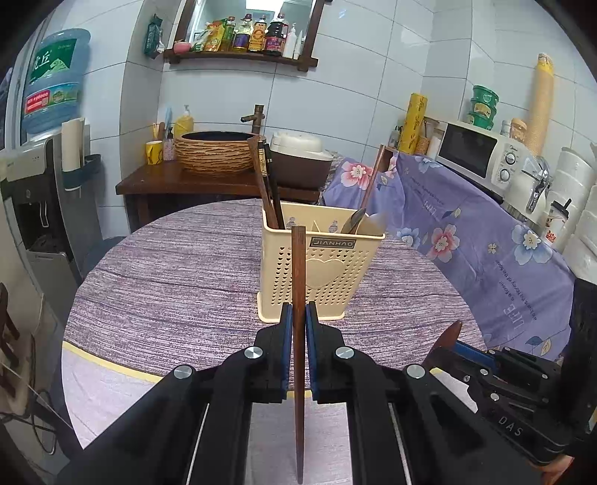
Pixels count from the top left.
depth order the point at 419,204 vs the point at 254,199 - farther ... the point at 419,204
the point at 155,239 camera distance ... 40.9 cm
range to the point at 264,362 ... 7.5 cm
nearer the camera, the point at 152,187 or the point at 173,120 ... the point at 152,187
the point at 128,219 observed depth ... 76.2 cm
